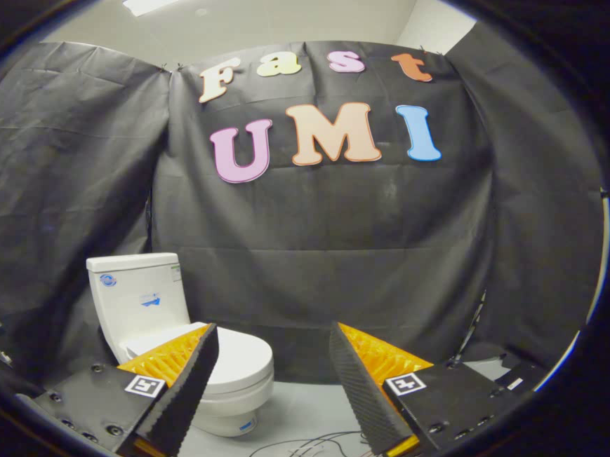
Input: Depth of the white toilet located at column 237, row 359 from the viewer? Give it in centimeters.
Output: 45.9
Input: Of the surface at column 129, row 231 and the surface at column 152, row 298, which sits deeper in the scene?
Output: surface at column 129, row 231
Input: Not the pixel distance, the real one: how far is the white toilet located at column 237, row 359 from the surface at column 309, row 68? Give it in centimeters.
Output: 127.9
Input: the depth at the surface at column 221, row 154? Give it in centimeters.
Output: 89.7
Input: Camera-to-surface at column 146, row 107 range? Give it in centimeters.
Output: 81.6
